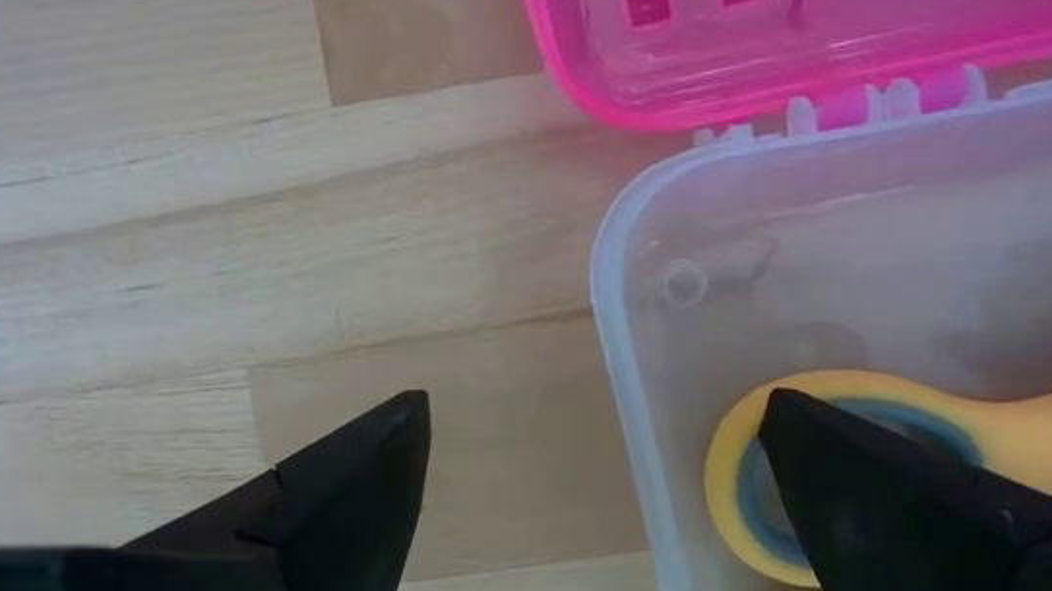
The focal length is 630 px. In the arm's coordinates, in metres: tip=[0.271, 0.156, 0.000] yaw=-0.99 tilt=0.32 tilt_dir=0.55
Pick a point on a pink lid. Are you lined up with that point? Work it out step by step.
Pink lid: at (682, 39)
Going straight down, the gripper lands at: (590, 416)
Offset right in the picture: about 0.015 m
Offset up in the picture: about 0.067 m
Picture right, in the arm's axes = (cos(yaw), sin(yaw)) = (cos(-0.99), sin(-0.99)) = (0.549, -0.836)
Picture up, in the arm's axes = (-sin(yaw), cos(yaw)) = (0.836, 0.549)
Move = offset right * picture right + offset up * picture up = 0.015 * (0.549, -0.836) + 0.067 * (0.836, 0.549) = (0.064, 0.024) m
Target = tip + move = (0.271, 0.156) + (0.064, 0.024) = (0.335, 0.180) m
Length of the move = sqrt(0.064^2 + 0.024^2) = 0.068 m
Lined up (within 0.02 m)? 0.068 >= 0.02, so no
